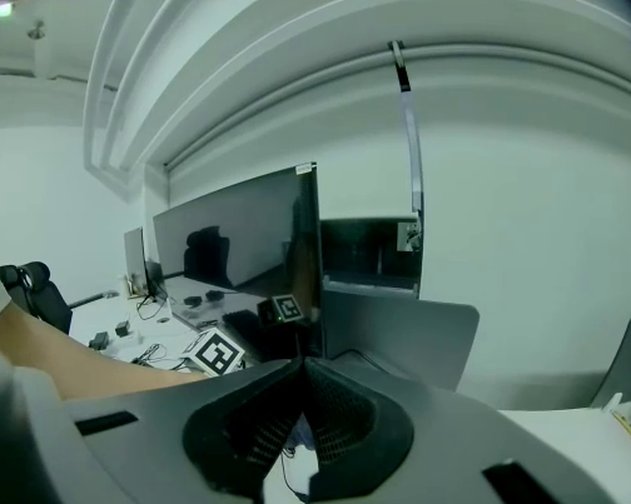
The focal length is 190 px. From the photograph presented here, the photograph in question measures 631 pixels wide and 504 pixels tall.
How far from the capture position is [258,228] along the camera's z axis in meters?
0.285

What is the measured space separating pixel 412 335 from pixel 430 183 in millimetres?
450

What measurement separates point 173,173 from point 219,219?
1520mm

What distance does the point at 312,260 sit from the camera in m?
0.250

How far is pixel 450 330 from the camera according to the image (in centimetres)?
28.4

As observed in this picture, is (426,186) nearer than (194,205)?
No

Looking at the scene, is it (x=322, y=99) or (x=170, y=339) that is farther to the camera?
(x=322, y=99)

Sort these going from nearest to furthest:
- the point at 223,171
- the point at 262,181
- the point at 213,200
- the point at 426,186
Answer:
1. the point at 262,181
2. the point at 213,200
3. the point at 426,186
4. the point at 223,171

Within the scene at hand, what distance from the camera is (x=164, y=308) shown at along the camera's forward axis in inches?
33.90

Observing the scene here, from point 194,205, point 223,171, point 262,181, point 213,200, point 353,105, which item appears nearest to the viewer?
point 262,181

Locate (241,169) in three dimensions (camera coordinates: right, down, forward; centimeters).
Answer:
(-37.6, -42.9, 89.9)

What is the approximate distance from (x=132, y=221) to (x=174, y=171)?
817mm

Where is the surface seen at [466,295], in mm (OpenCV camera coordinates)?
(466, 126, 491)

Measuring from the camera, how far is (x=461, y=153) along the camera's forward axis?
1.512 ft

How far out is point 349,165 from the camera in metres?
0.636

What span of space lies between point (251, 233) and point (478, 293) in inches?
25.38

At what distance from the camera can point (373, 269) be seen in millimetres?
648

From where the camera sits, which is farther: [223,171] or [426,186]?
[223,171]

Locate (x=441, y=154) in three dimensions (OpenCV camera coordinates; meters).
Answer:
(0.380, -0.300, 0.491)

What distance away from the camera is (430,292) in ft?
1.794

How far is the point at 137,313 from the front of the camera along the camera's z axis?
2.589 ft

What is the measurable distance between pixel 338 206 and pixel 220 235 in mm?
444

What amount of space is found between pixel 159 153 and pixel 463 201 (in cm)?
180.9
